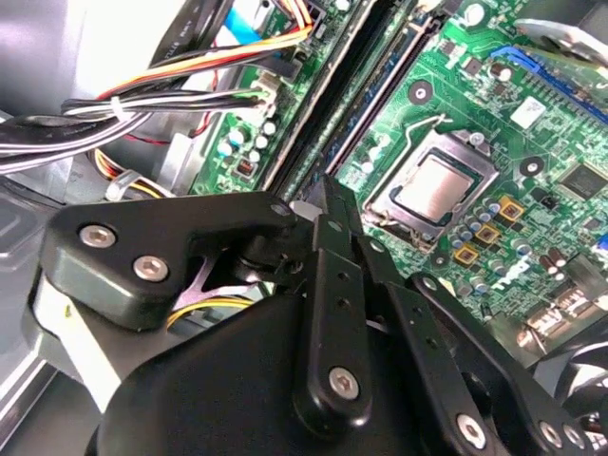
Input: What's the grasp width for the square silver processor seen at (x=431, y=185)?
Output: about 2.5 inches
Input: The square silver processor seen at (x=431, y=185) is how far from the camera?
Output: about 8.1 inches
